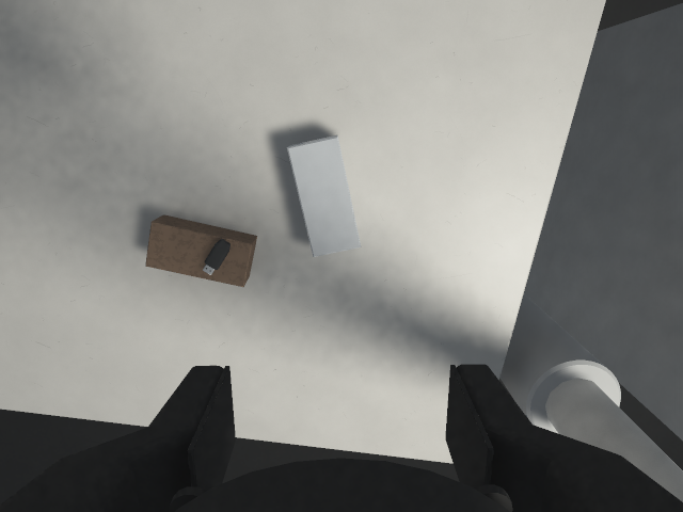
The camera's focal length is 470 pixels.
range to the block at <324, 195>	37.2 cm.
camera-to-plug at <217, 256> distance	37.9 cm.
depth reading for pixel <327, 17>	36.7 cm.
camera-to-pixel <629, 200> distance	79.5 cm.
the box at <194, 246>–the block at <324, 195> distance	11.4 cm.
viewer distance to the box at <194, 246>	38.3 cm.
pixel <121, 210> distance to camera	40.5 cm.
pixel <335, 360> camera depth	44.8 cm.
